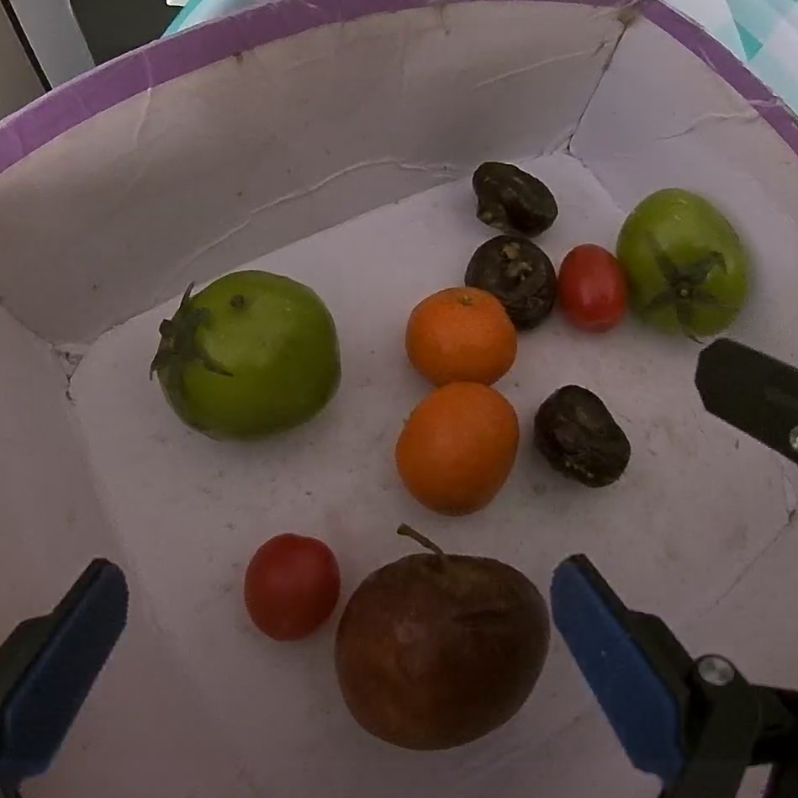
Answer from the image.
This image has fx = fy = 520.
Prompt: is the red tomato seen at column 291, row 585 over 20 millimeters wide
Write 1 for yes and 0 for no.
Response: 1

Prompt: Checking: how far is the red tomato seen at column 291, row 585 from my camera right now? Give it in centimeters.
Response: 16.0 centimeters

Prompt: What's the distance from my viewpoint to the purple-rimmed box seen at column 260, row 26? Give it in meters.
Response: 0.123 meters

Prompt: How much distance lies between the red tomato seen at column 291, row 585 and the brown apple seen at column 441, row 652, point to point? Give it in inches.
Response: 2.2 inches

